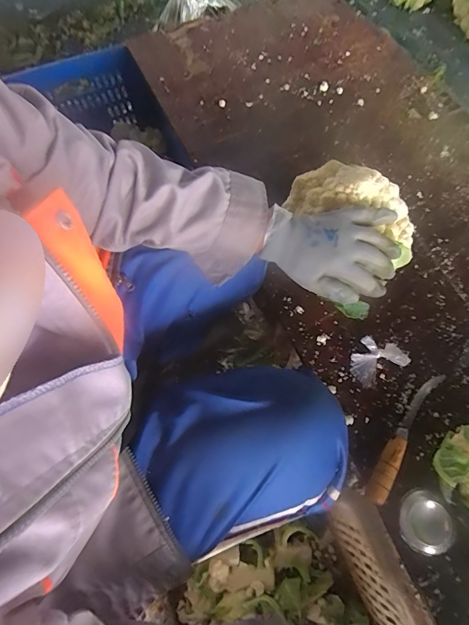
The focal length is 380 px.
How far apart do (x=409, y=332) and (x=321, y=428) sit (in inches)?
9.78

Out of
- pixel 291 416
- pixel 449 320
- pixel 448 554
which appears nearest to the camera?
pixel 291 416

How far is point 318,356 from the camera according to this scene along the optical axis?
543 millimetres

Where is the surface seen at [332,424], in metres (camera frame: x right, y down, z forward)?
(0.103, 0.118, 0.394)

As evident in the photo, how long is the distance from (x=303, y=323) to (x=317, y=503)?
0.247 meters

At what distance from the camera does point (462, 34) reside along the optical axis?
1246 mm

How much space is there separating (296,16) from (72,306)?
2.976ft

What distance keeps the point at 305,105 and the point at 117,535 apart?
772 millimetres

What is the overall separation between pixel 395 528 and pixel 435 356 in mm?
233

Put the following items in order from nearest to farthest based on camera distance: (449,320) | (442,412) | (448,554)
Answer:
(448,554)
(442,412)
(449,320)

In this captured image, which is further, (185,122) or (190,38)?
(190,38)

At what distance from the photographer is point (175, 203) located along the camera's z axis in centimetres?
40.6

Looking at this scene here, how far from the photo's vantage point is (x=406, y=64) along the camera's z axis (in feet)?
2.497

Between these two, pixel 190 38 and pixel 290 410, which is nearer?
pixel 290 410

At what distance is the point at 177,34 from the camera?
0.815 m

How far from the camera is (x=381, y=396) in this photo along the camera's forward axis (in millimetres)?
516

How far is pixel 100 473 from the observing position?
0.766 ft

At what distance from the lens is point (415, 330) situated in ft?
1.815

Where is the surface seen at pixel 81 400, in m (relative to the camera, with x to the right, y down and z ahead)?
(-0.092, 0.053, 0.225)

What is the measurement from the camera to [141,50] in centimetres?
78.7

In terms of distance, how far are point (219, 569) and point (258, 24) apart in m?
1.089

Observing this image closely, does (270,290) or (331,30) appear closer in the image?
(270,290)

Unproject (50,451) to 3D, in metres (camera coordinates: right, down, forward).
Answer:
(-0.095, 0.072, 0.194)
